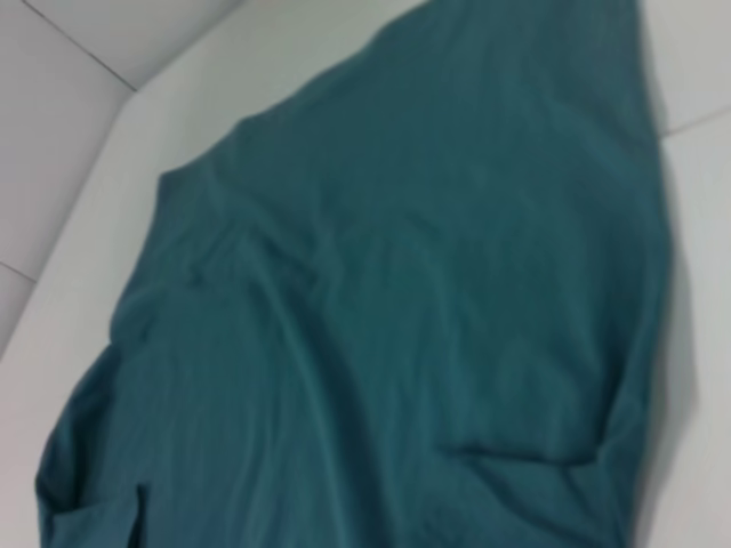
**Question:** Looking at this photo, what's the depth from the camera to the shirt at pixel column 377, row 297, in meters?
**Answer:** 0.403 meters.

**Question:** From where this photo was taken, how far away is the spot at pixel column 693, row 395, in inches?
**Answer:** 10.0 inches.

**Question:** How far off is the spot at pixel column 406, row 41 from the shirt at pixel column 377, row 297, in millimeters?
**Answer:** 255 millimeters.

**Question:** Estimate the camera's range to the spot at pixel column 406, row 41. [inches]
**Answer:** 22.0 inches.

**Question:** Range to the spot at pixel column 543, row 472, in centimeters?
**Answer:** 27.0 centimeters.

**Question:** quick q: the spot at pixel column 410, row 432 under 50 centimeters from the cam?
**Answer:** Yes.

